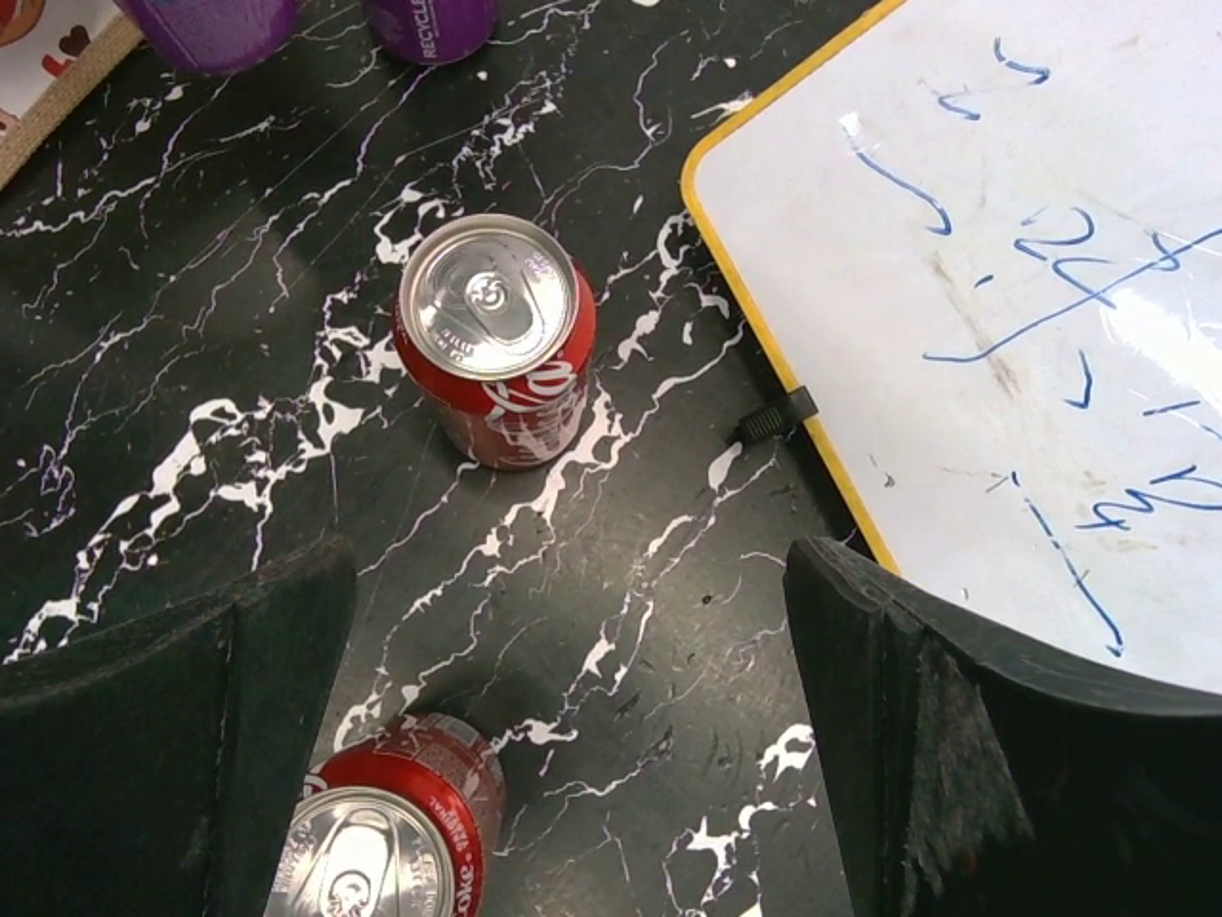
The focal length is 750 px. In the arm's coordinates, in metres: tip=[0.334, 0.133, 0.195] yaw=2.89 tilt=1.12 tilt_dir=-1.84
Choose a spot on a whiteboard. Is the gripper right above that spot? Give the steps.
Whiteboard: at (961, 224)
Going straight down, the gripper lands at: (565, 604)
Offset right in the image ≈ 0.149 m
Offset up in the image ≈ 0.139 m
Image right, in the arm's axes = (cos(yaw), sin(yaw)) = (cos(2.89), sin(2.89)) = (-0.969, 0.249)
Image up, in the arm's axes = (-sin(yaw), cos(yaw)) = (-0.249, -0.969)
Move = offset right × image right + offset up × image up = 0.149 × (-0.969, 0.249) + 0.139 × (-0.249, -0.969) = (-0.179, -0.098) m
Target = tip + move = (0.334, 0.133) + (-0.179, -0.098) = (0.155, 0.035) m
Length of the move = √((-0.179)² + (-0.098)²) = 0.204 m
Lined up (within 0.02 m)? 0.204 ≥ 0.02, so no
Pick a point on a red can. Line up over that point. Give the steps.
Red can: at (493, 316)
Going straight down, the gripper lands at: (565, 604)
Offset right in the image ≈ -0.023 m
Offset up in the image ≈ 0.078 m
Image right, in the arm's axes = (cos(yaw), sin(yaw)) = (cos(2.89), sin(2.89)) = (-0.969, 0.249)
Image up, in the arm's axes = (-sin(yaw), cos(yaw)) = (-0.249, -0.969)
Move = offset right × image right + offset up × image up = -0.023 × (-0.969, 0.249) + 0.078 × (-0.249, -0.969) = (0.003, -0.081) m
Target = tip + move = (0.334, 0.133) + (0.003, -0.081) = (0.337, 0.052) m
Length of the move = √(0.003² + (-0.081)²) = 0.081 m
Lined up before the move (within 0.02 m)? 0.081 ≥ 0.02, so no
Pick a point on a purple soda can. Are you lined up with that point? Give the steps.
Purple soda can: at (205, 37)
Going straight down, the gripper lands at: (565, 604)
Offset right in the image ≈ -0.143 m
Offset up in the image ≈ 0.209 m
Image right, in the arm's axes = (cos(yaw), sin(yaw)) = (cos(2.89), sin(2.89)) = (-0.969, 0.249)
Image up, in the arm's axes = (-sin(yaw), cos(yaw)) = (-0.249, -0.969)
Move = offset right × image right + offset up × image up = -0.143 × (-0.969, 0.249) + 0.209 × (-0.249, -0.969) = (0.087, -0.238) m
Target = tip + move = (0.334, 0.133) + (0.087, -0.238) = (0.421, -0.105) m
Length of the move = √(0.087² + (-0.238)²) = 0.253 m
Lined up (within 0.02 m)? 0.253 ≥ 0.02, so no
